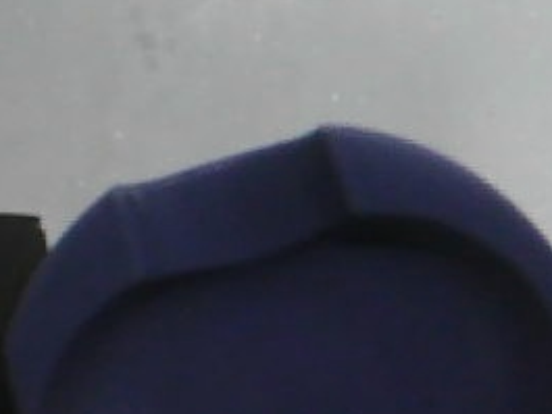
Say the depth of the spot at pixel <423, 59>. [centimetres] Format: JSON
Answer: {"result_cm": 15.5}
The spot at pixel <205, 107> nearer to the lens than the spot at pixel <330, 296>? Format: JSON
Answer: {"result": false}
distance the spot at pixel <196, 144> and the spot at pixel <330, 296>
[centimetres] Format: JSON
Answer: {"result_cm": 7.2}
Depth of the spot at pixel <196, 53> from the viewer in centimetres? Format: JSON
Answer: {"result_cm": 15.5}
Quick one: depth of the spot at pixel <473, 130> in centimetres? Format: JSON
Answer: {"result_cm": 15.8}
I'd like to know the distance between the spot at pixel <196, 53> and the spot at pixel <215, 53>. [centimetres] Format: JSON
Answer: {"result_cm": 0.3}
